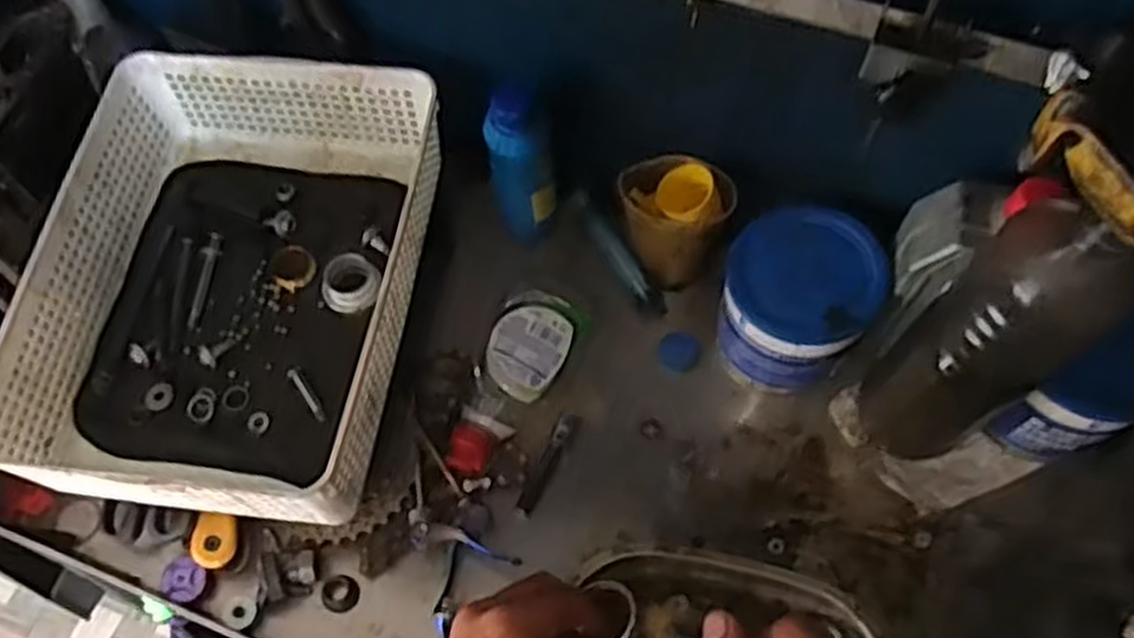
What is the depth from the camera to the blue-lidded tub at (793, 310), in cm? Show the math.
Edge pixels: (797, 206), (797, 390)
Real size parallel to the image plane ≈ 13.1 cm
Size in the image = 390 - 206 = 184 px
Focal length ≈ 880 px
Depth = focal length * real size / size in the image = 880 * 13.1 / 184 = 62.7 cm
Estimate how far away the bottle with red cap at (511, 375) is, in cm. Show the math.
Edge pixels: (542, 292), (470, 482)
Real size parallel to the image plane ≈ 15.0 cm
Size in the image = sqrt((542 - 470)^2 + (482 - 292)^2) = 203 px
Depth = focal length * real size / size in the image = 880 * 15.0 / 203 = 65.0 cm
